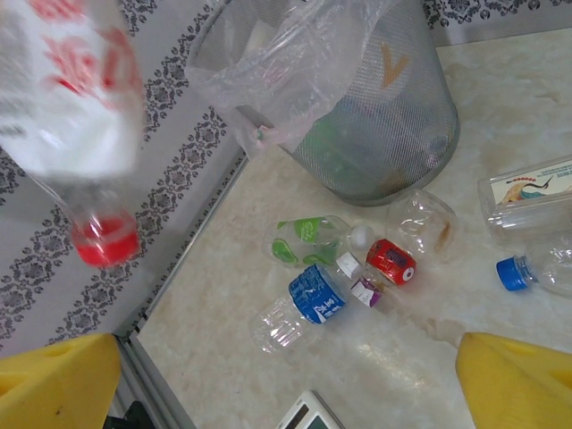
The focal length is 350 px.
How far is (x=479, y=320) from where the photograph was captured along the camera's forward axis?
0.35 metres

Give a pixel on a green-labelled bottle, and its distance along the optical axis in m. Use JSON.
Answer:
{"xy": [313, 239], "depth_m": 0.463}

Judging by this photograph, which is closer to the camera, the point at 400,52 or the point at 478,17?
the point at 400,52

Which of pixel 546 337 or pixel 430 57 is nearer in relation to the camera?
pixel 546 337

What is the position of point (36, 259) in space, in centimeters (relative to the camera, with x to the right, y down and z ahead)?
(-46.5, 7.7, 64.6)

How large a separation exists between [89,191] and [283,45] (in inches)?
7.74

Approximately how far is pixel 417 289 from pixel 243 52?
1.219 feet

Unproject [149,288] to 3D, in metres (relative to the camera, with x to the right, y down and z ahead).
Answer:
(-0.312, 0.160, 0.800)

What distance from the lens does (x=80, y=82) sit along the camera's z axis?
128mm

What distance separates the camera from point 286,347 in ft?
1.54

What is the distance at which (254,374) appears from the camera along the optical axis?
48.1 centimetres

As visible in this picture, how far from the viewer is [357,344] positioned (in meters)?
0.41

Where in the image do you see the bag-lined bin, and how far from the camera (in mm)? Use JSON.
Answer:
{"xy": [384, 117], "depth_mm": 374}

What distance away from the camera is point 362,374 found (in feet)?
1.28

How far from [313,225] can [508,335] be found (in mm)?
247

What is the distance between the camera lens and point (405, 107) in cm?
37.9

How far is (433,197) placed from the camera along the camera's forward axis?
1.288 feet

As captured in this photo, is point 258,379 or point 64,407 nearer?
point 64,407

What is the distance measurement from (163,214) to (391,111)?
57.2 cm
